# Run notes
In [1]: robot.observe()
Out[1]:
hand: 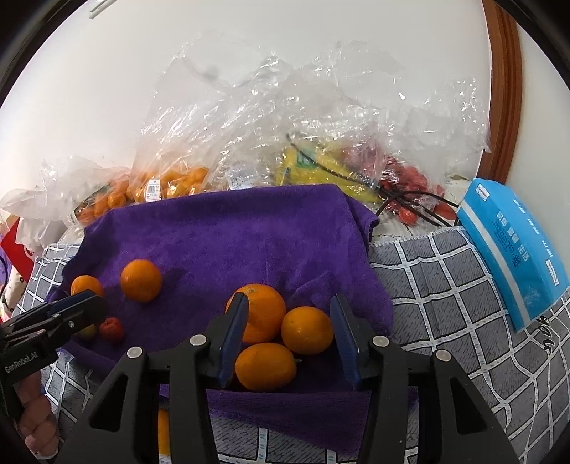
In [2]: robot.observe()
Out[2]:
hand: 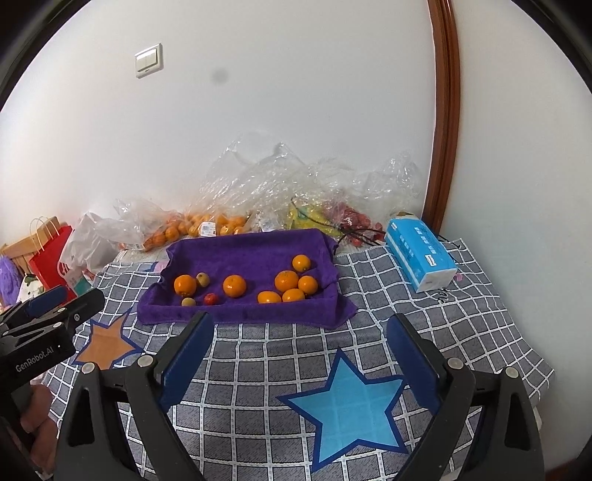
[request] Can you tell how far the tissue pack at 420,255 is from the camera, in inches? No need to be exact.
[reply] 14 inches.
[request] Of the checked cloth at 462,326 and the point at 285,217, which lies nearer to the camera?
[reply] The checked cloth at 462,326.
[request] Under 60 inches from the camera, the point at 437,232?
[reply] Yes.
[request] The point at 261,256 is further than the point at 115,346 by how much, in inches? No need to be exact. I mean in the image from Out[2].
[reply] 8 inches.
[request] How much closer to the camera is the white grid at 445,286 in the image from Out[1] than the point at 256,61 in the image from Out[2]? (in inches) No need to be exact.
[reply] 9 inches.
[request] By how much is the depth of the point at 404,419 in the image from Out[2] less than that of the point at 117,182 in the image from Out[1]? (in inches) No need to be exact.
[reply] 5 inches.
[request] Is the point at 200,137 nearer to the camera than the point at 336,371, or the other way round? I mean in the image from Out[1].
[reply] The point at 336,371.
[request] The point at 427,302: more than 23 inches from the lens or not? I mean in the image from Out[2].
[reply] No.
